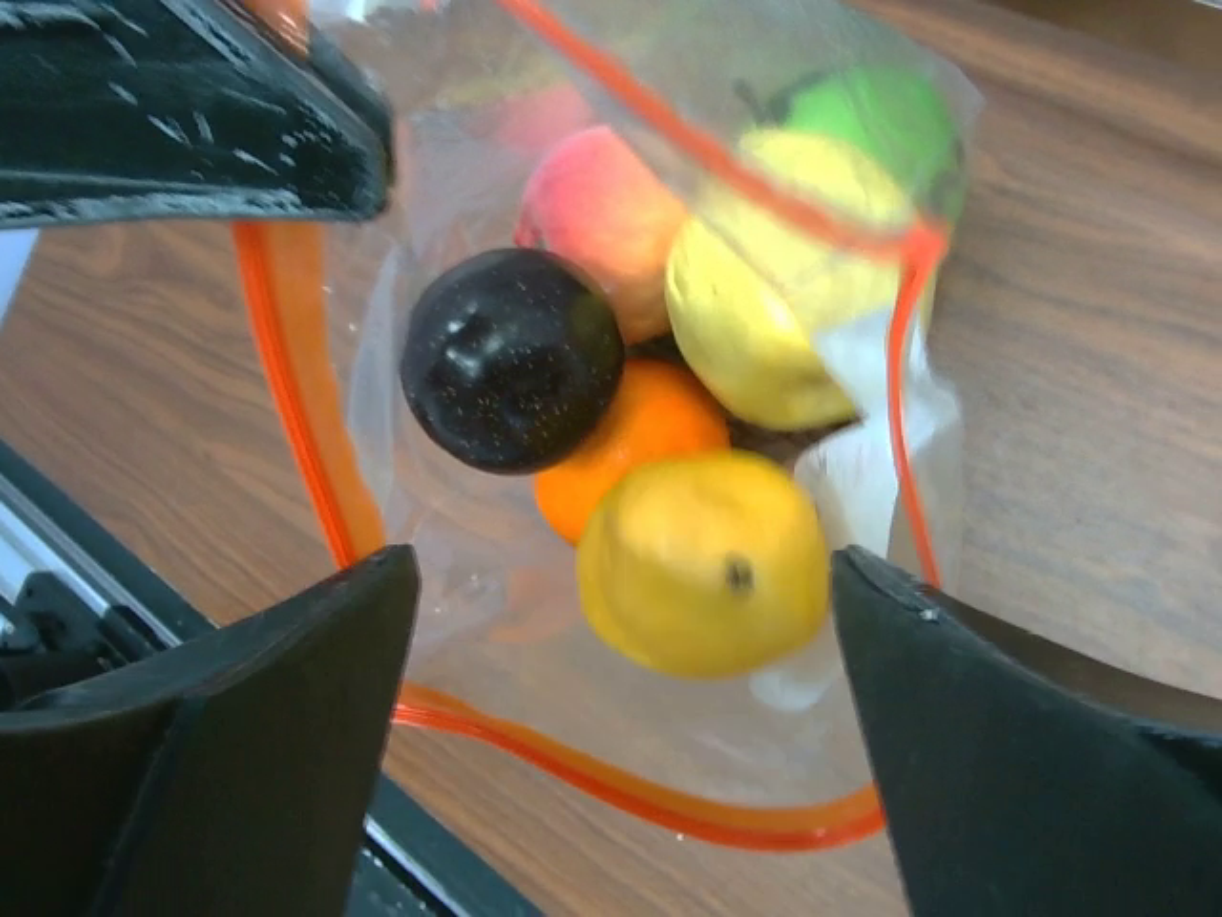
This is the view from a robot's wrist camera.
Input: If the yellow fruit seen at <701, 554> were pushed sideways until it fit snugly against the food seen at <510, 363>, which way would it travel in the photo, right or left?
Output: left
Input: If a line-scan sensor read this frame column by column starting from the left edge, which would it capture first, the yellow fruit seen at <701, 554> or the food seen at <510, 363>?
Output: the food
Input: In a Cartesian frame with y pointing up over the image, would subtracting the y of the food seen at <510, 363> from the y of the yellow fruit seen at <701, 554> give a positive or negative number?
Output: negative
